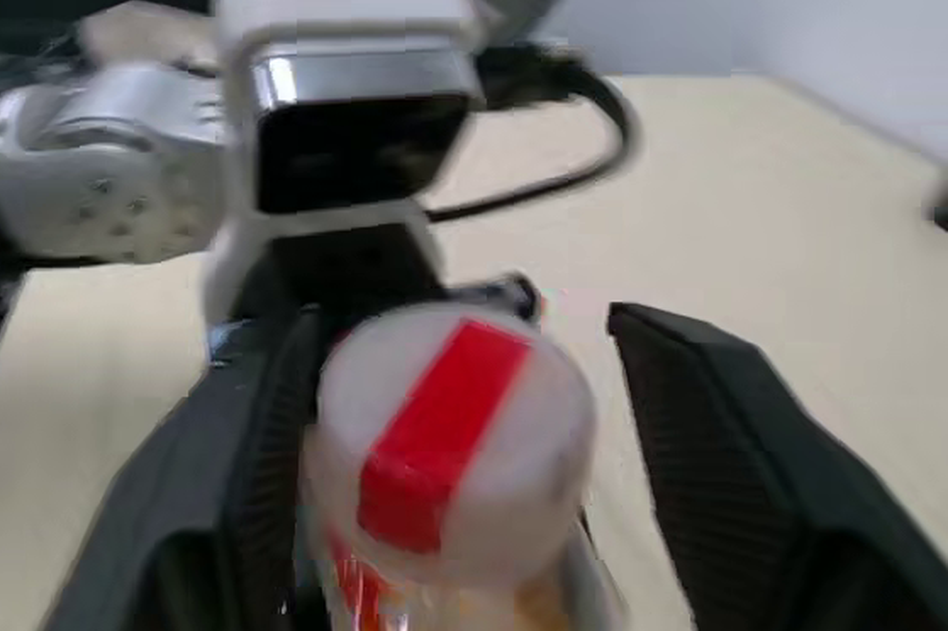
**open gripper how much for the red-and-white cap, in cm? Leave out the unit.**
3.9

**From where this photo was taken, how far away is the red-and-white cap, in cm? Leave out the unit.**
8.8

